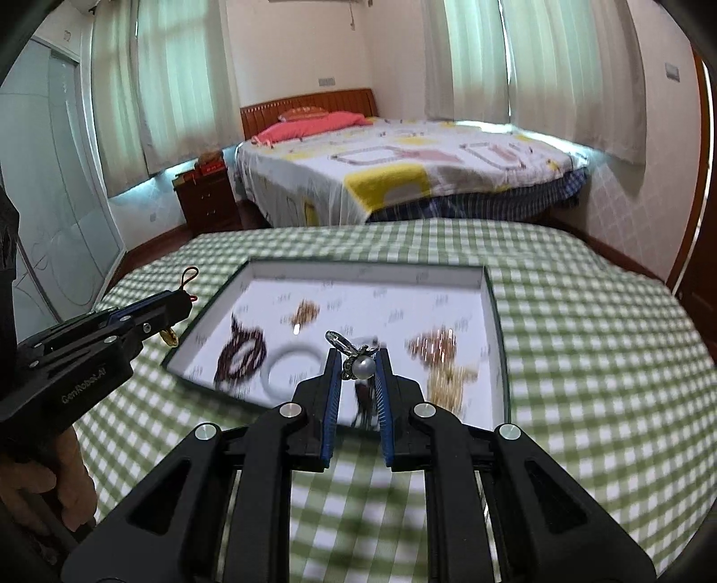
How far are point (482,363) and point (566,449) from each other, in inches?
4.8 in.
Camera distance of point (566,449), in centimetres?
15.3 cm.
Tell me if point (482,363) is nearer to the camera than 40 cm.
Yes.
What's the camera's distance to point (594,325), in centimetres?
24.7 cm.
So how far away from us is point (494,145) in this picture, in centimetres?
95.2 cm.
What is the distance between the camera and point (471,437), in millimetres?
65 mm.
